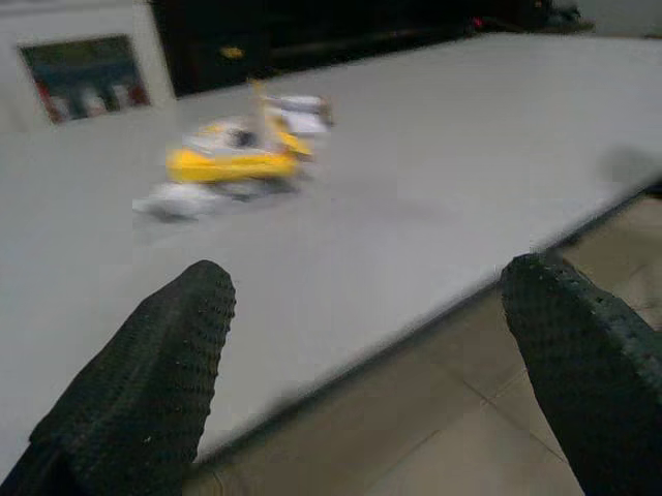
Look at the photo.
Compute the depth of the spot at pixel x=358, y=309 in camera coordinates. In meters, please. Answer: Maybe 0.263 meters.
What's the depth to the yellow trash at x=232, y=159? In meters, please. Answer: About 0.381 meters from the camera.
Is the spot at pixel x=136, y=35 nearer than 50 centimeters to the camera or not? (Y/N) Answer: N
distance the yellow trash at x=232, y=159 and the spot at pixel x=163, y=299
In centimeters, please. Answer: That's roughly 32.1 centimeters.
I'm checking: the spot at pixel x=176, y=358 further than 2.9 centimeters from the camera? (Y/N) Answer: Y
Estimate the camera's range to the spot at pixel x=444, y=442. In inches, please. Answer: The camera is 35.2 inches from the spot at pixel x=444, y=442.
